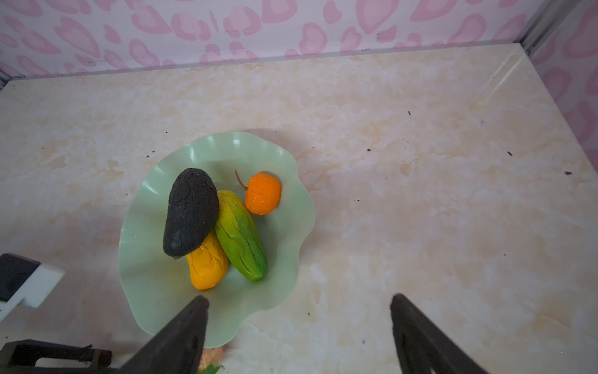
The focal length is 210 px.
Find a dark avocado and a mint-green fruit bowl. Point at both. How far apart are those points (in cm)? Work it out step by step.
Dark avocado: pixel (194, 207), depth ≈ 21.7 cm
Mint-green fruit bowl: pixel (156, 285), depth ≈ 23.4 cm
Gap in the image plane ≈ 9.7 cm
Depth gap = 23.4 - 21.7 = 1.7 cm
Straight-line distance = sqrt(gap in the image plane^2 + depth gap^2) = sqrt(9.7^2 + 1.7^2) = 9.8 cm
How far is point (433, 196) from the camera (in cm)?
28.7
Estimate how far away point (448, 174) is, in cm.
29.7
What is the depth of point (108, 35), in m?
0.440
